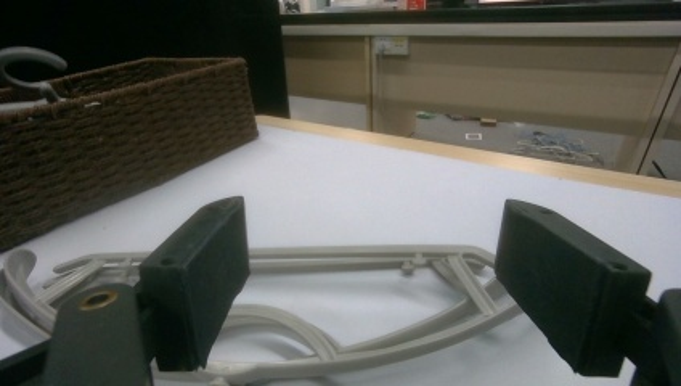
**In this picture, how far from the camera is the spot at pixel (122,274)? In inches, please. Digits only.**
11.3

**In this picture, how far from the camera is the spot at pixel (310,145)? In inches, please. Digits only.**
20.7

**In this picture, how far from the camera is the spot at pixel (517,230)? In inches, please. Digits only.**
3.6

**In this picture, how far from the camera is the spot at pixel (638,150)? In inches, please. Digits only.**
51.2

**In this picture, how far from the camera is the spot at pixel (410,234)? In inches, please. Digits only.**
12.7

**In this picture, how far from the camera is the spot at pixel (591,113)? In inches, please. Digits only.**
50.8

